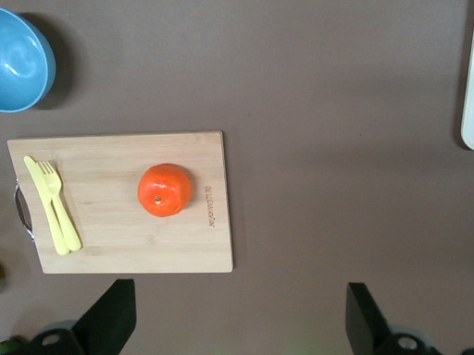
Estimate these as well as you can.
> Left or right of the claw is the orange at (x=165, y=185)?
left
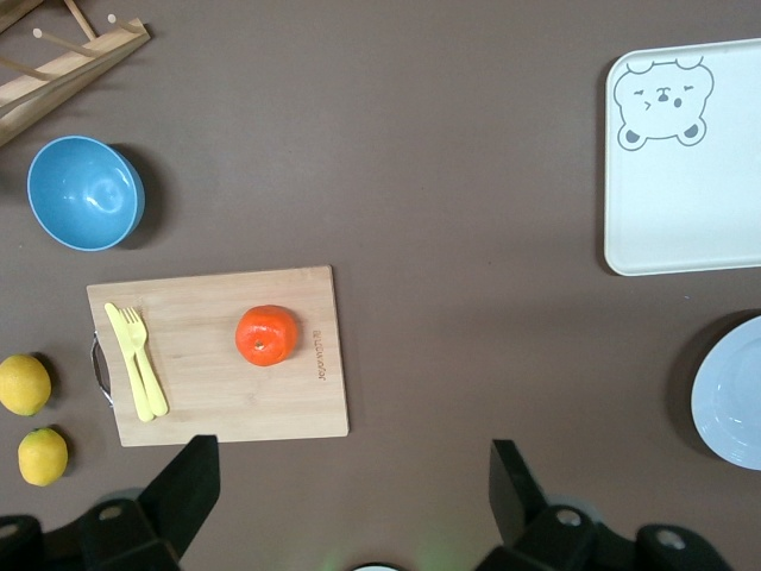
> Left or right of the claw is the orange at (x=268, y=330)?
left
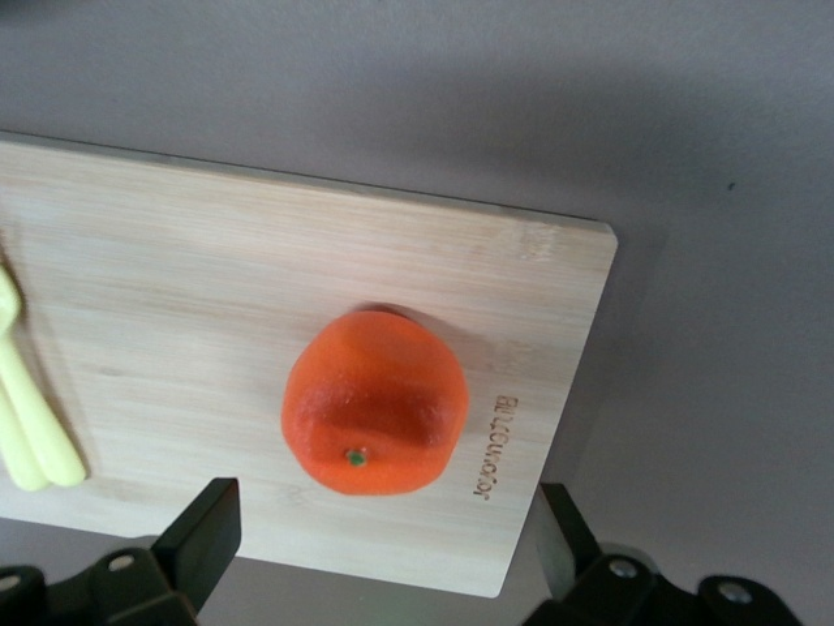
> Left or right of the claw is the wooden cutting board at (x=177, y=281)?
left
